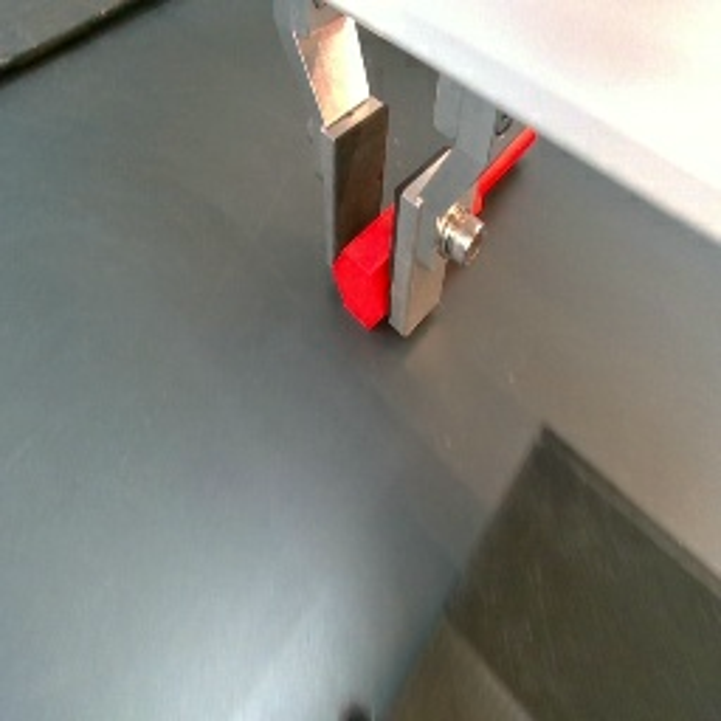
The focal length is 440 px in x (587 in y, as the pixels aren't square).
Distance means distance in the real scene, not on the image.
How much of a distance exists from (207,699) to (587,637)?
0.280ft

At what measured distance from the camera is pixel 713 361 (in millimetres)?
142

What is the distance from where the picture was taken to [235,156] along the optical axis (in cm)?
19.2

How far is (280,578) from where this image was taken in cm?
11.3

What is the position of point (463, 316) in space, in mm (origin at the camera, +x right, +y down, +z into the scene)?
(38, -12, 151)

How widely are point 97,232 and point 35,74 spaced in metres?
0.109

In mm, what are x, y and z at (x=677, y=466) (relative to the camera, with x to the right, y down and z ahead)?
(94, 22, 126)

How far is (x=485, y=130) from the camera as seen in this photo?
93 millimetres

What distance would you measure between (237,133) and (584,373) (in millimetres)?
161

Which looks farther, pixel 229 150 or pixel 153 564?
pixel 229 150

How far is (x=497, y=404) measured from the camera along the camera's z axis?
136mm

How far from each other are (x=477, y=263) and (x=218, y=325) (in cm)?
9.4

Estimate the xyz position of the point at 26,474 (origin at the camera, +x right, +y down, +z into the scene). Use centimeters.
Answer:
(-9.4, 2.4, 12.6)

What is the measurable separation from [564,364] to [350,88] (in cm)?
9.4

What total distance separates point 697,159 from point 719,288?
0.437 feet

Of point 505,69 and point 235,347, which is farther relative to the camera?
point 235,347

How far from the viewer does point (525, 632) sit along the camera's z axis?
0.095m

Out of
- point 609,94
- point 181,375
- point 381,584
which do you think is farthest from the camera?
point 181,375

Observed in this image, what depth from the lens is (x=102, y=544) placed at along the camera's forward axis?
4.60 inches

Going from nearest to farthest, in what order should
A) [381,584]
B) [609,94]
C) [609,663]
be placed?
1. [609,94]
2. [609,663]
3. [381,584]

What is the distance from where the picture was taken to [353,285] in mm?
148

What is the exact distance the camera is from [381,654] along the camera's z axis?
10.5 centimetres

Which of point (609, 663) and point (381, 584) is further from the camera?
point (381, 584)
